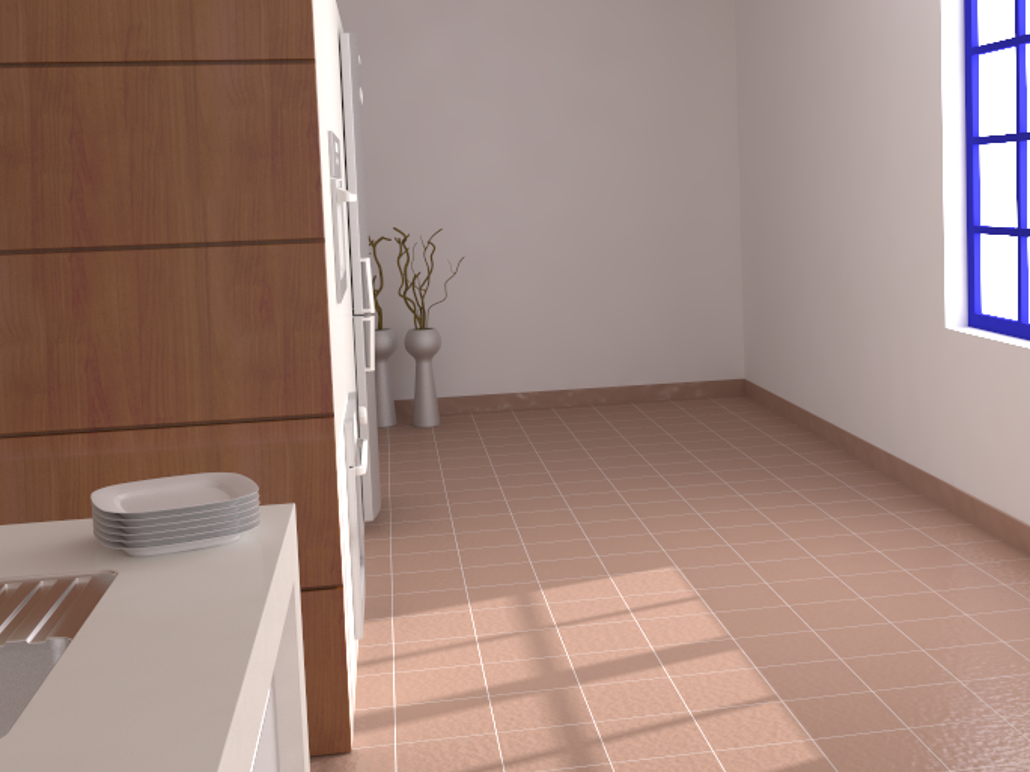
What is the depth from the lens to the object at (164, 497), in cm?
198.4
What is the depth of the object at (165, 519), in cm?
198.5
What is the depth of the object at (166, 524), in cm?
198.6
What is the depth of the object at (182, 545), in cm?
198.8
